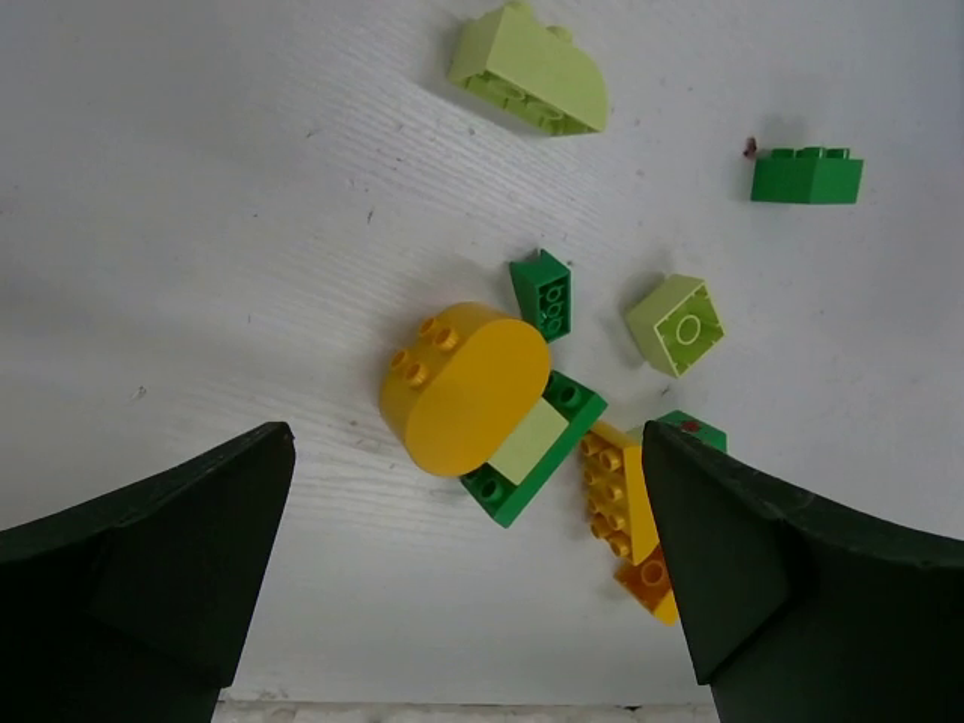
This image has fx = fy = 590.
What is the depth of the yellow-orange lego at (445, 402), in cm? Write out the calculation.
Actual size ≈ 5.7 cm
Opposite edges: (407, 448), (516, 319)
Apparent size = √((516 - 407)² + (448 - 319)²) = 169 px
Depth = focal length · actual size / apparent size = 590 · 5.7 / 169 = 19.9 cm
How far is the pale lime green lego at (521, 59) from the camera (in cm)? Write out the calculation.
Actual size ≈ 5.3 cm
Opposite edges: (465, 29), (607, 105)
Apparent size = √((607 - 465)² + (105 - 29)²) = 161 px
Depth = focal length · actual size / apparent size = 590 · 5.3 / 161 = 19.4 cm
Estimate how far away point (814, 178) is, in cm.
24.7
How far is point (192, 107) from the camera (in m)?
0.172
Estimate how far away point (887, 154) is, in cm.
30.8
